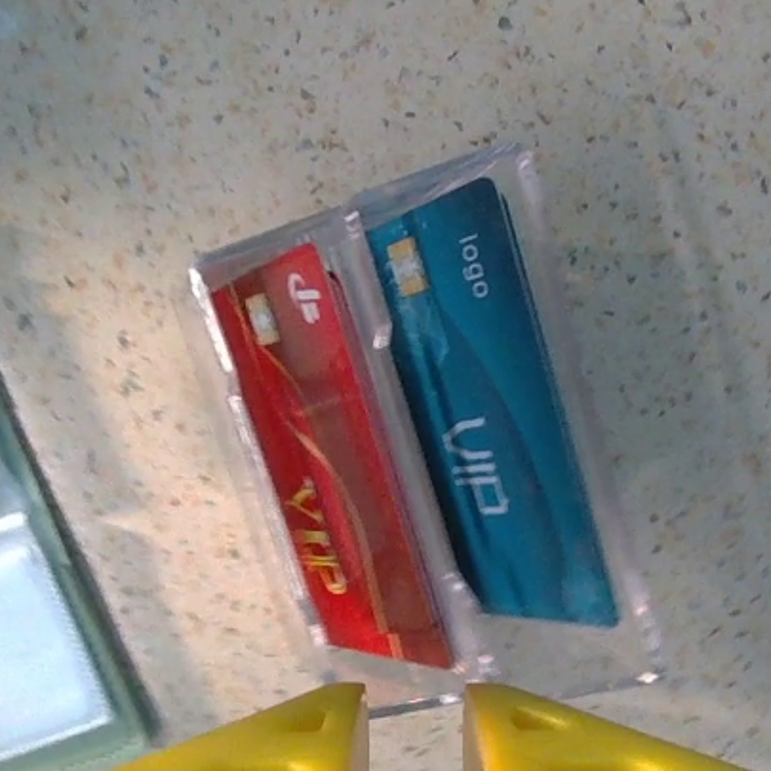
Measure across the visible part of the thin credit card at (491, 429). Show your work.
True span ≈ 8.7 cm
Edges: (429, 202), (543, 617)
Span in the image = √((543 - 429)² + (617 - 202)²) = 430 px
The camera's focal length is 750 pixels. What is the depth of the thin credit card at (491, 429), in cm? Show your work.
Distance from the camera = focal length × true span / span in the image = 750 × 8.7 / 430 = 15.2 cm
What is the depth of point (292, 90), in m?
0.184
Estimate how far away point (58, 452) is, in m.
0.199
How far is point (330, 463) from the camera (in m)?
0.163
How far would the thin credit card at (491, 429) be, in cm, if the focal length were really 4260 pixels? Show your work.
Distance from the camera = focal length × true span / span in the image = 4260 × 8.7 / 430 = 86.2 cm
